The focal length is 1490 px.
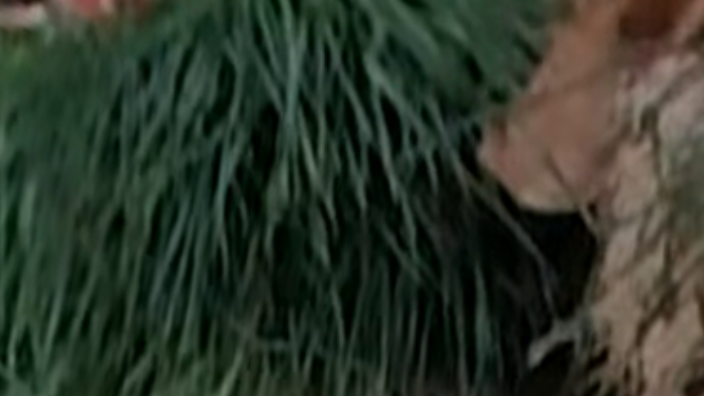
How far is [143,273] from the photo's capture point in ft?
3.943

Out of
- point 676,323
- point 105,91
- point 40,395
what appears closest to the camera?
point 676,323

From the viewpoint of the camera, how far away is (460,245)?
1.204 m

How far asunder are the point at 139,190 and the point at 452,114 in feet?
0.866

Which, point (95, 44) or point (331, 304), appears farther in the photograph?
point (95, 44)

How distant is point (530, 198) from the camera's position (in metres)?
1.179

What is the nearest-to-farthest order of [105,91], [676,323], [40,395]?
1. [676,323]
2. [40,395]
3. [105,91]

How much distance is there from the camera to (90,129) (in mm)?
1267

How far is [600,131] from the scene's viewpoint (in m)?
1.161

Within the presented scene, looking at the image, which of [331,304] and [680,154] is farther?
[331,304]

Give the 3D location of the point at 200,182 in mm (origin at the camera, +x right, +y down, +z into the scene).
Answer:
(-119, -12, 1171)

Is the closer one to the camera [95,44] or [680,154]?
[680,154]

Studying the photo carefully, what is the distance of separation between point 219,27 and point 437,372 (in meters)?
0.348

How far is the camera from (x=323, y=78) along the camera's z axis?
1.215 m

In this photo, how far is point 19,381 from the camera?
3.800 feet

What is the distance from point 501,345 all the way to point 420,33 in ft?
1.099

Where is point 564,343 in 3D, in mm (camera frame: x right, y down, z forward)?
(155, 106, 1087)

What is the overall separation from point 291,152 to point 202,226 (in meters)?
0.092

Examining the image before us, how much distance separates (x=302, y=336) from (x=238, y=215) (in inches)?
4.62

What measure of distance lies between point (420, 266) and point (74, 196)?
29.2cm

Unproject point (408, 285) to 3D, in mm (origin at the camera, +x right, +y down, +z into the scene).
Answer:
(47, 72, 1225)

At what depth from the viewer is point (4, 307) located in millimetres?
1185

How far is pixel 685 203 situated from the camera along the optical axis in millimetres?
967
